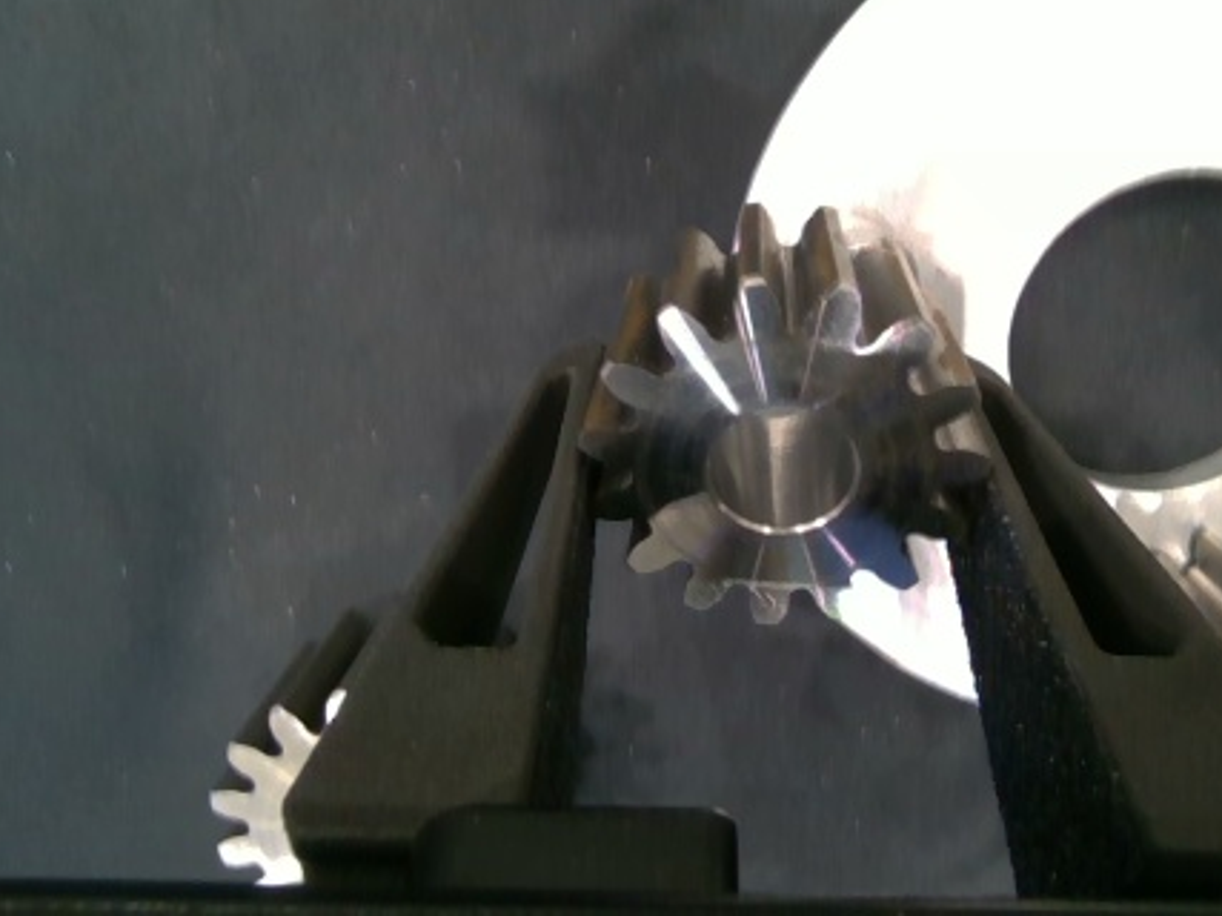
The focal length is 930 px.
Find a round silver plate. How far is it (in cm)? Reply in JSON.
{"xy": [1091, 55], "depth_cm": 13.3}
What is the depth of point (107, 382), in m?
0.157
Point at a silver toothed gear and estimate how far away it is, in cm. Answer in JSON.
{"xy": [785, 425], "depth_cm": 9.9}
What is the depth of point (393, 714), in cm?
7.1
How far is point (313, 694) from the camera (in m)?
0.156
